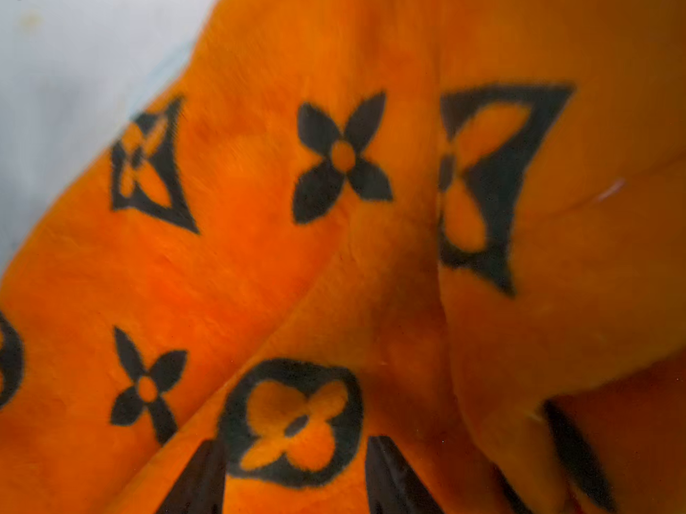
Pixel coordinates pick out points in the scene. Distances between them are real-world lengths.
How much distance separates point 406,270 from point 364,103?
0.053m

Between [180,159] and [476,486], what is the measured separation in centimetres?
13.8

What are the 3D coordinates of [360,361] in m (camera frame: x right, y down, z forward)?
(0.005, 0.030, 0.114)

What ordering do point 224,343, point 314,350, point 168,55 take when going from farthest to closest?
point 168,55 > point 224,343 > point 314,350

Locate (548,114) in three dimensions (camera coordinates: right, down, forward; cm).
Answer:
(4.7, -3.1, 9.2)

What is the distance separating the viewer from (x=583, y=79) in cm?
9.1

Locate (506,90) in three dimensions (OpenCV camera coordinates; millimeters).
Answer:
(39, -39, 95)

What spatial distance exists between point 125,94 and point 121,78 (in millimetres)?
10

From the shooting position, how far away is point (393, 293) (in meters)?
0.114

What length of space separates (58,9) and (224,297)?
227mm

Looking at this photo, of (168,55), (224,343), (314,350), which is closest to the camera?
(314,350)

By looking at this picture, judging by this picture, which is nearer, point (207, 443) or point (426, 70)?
point (207, 443)

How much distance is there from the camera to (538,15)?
95 millimetres

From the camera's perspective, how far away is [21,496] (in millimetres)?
134

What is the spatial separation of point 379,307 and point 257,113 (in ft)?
0.267

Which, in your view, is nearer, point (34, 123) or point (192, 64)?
point (192, 64)

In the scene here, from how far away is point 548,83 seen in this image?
93mm

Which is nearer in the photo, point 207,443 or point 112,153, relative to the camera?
point 207,443

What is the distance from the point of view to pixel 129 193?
14.1cm

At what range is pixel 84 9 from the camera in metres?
0.194

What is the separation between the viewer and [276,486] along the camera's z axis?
0.370 ft

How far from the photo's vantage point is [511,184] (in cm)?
9.3
